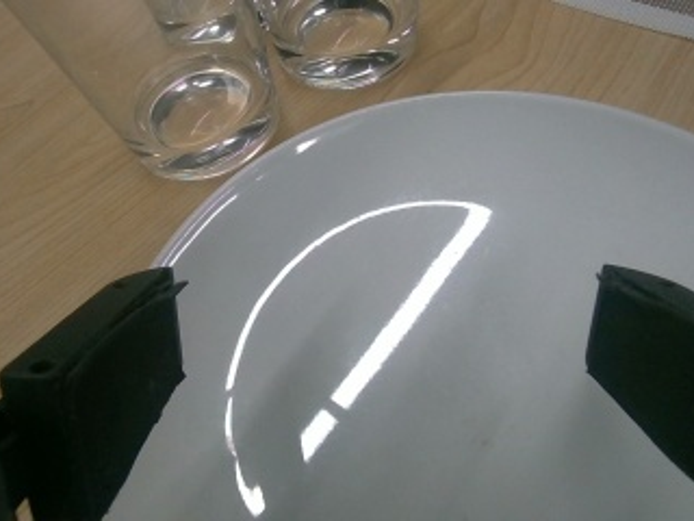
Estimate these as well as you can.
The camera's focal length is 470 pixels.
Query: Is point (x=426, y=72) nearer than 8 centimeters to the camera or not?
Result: No.
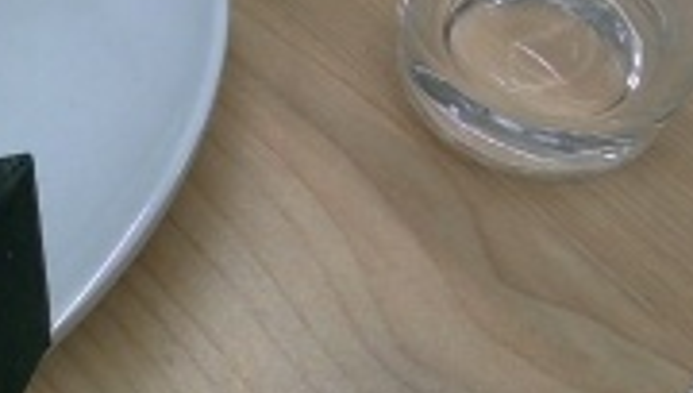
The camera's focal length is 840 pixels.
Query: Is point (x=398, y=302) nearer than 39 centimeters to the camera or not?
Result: Yes.
